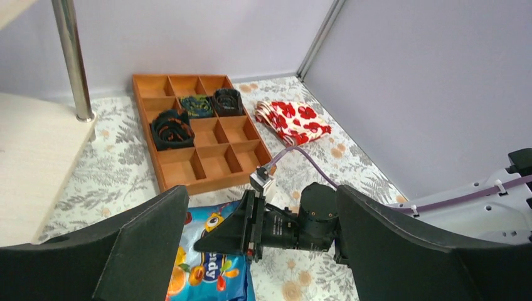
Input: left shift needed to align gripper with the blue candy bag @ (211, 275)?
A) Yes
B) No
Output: A)
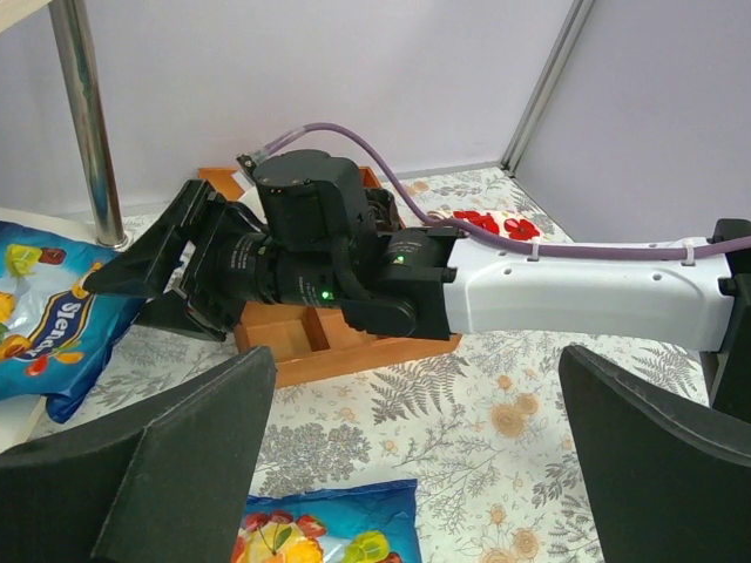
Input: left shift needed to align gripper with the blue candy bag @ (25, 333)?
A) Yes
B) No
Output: A)
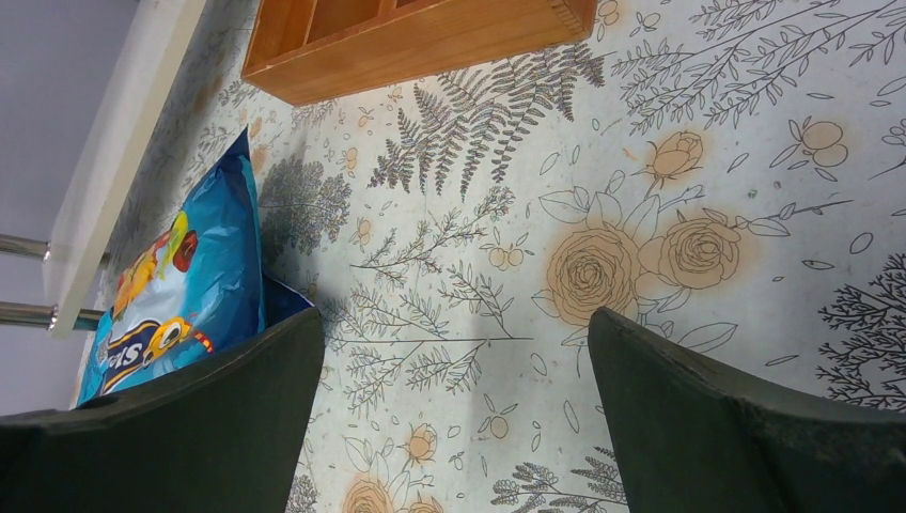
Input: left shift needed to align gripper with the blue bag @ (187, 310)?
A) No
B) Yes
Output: B)
